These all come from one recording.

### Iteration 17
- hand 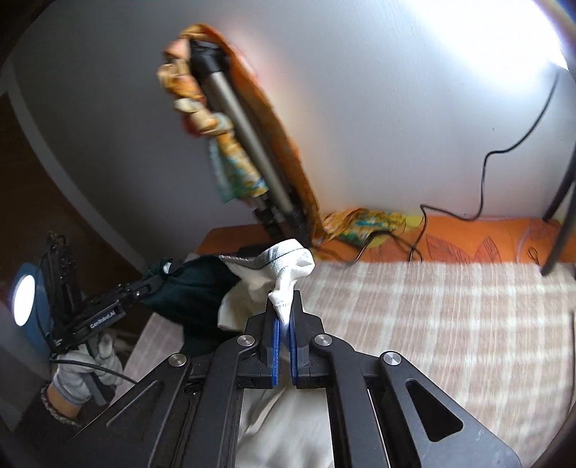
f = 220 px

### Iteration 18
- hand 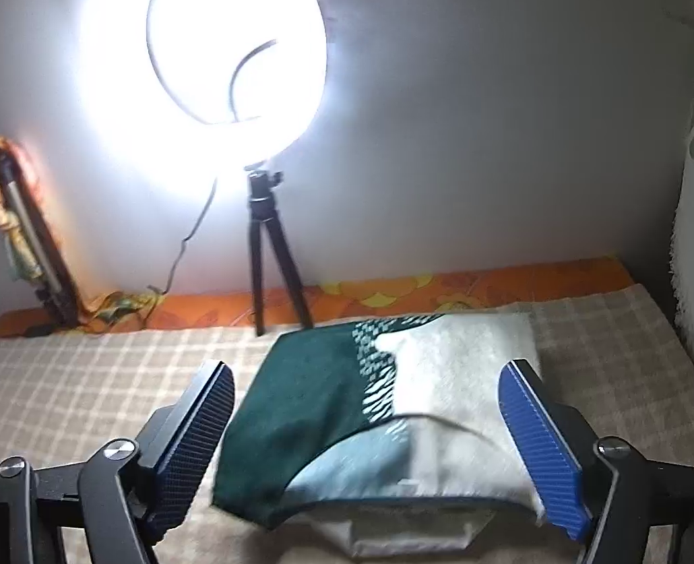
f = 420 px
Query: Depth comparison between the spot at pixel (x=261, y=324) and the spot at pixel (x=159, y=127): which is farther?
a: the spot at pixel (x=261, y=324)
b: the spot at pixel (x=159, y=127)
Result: a: the spot at pixel (x=261, y=324)
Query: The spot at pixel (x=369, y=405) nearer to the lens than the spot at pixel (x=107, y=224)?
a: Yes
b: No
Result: a: Yes
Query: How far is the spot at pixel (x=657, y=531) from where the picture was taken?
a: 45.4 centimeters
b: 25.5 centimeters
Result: b: 25.5 centimeters
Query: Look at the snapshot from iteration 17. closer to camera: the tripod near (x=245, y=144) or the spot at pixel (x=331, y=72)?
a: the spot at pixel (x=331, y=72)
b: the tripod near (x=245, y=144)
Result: a: the spot at pixel (x=331, y=72)
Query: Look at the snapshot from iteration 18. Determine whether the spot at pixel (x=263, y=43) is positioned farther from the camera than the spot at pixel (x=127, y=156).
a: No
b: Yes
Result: a: No
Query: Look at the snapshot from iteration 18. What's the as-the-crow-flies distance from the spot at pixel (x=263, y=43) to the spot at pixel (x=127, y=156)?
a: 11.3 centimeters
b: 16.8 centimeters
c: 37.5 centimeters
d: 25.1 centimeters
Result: d: 25.1 centimeters
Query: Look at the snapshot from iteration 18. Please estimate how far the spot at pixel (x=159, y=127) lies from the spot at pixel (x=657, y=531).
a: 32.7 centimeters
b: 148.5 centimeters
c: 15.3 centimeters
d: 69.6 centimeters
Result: d: 69.6 centimeters
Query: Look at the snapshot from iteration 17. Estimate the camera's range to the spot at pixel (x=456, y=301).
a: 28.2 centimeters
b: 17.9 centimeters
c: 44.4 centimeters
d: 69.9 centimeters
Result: b: 17.9 centimeters
